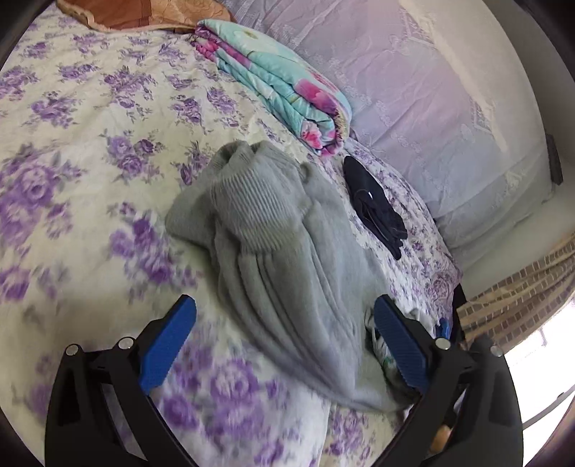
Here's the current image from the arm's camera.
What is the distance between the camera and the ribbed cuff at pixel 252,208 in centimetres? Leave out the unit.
11.0
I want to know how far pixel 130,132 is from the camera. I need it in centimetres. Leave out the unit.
12.9
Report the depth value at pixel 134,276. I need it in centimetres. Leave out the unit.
9.3
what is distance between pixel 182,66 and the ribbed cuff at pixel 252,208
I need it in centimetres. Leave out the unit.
31.9
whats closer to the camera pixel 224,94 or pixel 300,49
pixel 224,94
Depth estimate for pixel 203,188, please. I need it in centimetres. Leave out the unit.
13.0
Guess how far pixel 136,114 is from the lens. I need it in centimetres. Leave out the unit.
14.0
